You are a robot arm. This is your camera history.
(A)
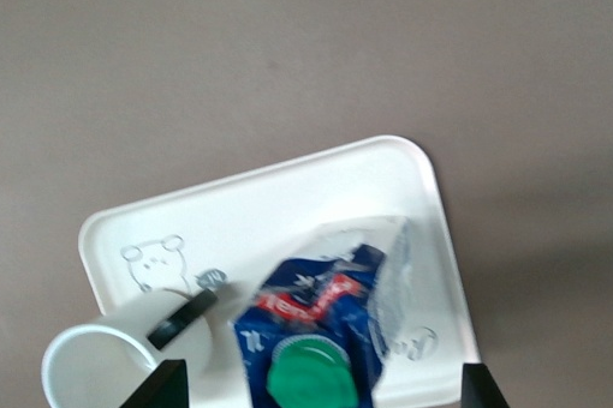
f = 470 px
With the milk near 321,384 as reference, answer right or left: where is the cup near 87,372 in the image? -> left
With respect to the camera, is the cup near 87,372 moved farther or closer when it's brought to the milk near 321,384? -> closer
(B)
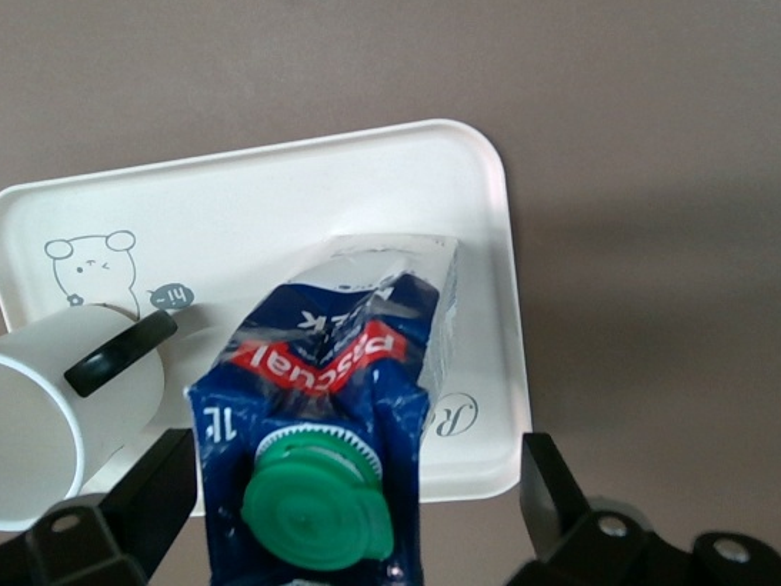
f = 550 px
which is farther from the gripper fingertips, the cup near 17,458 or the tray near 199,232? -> the cup
